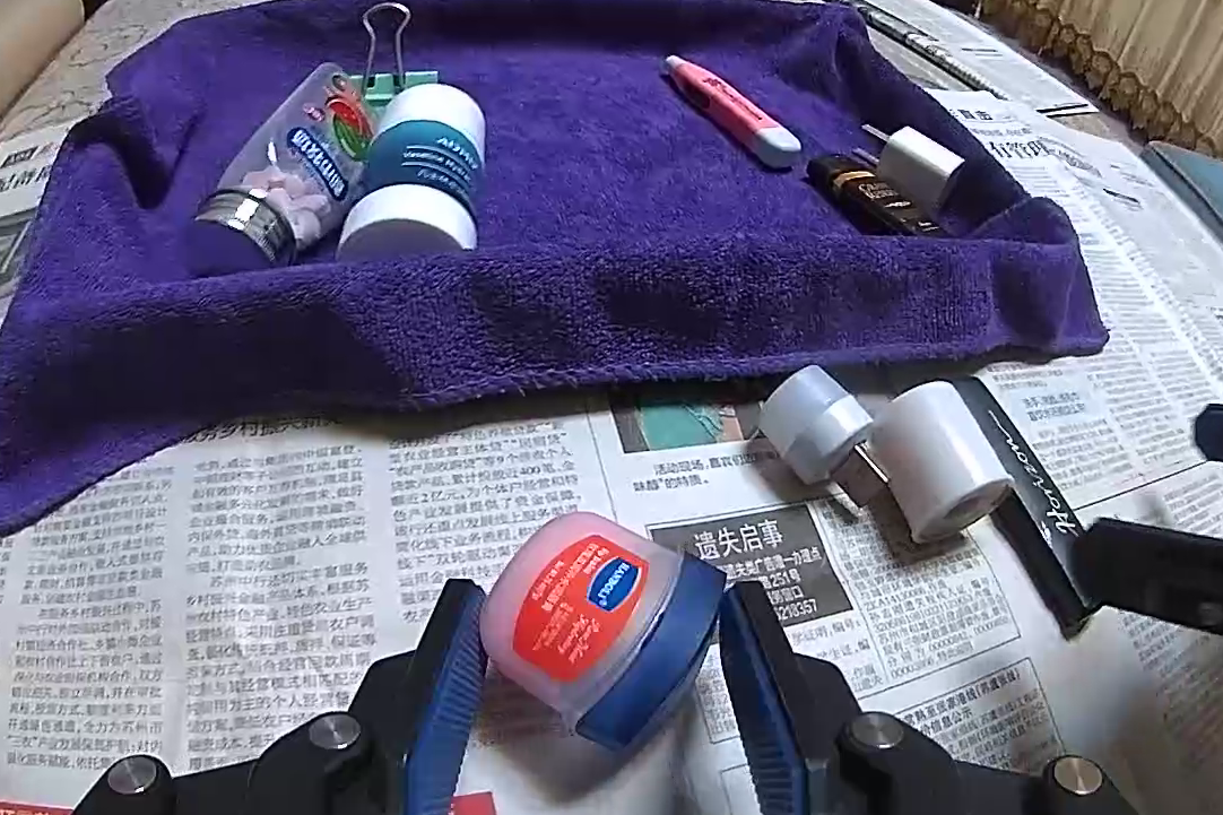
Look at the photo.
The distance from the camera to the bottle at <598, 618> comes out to 10 cm.
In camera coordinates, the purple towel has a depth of 16 cm.
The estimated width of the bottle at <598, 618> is 3 cm.
